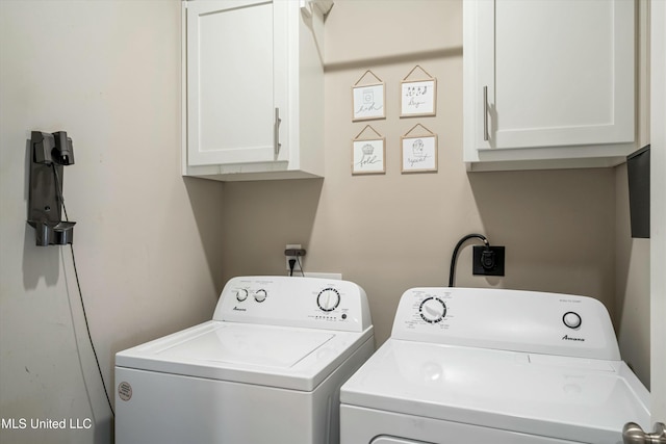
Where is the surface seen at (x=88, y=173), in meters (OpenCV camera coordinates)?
(-0.77, -0.15, 1.30)

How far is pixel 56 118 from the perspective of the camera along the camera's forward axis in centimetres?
120

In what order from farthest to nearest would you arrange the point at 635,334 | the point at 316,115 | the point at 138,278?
1. the point at 316,115
2. the point at 138,278
3. the point at 635,334

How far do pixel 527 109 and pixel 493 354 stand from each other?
77 cm

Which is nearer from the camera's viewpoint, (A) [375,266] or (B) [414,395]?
(B) [414,395]

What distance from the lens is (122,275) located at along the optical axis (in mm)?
1424

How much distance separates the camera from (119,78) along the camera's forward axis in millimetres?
1402

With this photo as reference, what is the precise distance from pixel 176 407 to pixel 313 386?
0.42m

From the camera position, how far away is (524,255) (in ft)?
5.23

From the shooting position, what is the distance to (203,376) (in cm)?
113

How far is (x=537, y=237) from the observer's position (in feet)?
5.19

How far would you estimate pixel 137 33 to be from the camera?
1.49 meters

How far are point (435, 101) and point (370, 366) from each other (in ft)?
3.63

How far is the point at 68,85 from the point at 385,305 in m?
1.38

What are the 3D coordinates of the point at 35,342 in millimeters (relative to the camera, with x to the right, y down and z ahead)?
(-820, 333, 1137)

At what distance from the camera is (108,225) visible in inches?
53.8

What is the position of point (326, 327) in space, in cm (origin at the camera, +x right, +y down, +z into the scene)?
(-3, 39, 154)

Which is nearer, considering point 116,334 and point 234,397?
point 234,397

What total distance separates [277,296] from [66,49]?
3.55 ft

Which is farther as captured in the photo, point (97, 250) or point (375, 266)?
point (375, 266)

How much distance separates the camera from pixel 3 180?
106 cm

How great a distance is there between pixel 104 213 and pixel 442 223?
1.25 meters

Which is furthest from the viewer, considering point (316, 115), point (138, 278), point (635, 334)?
point (316, 115)
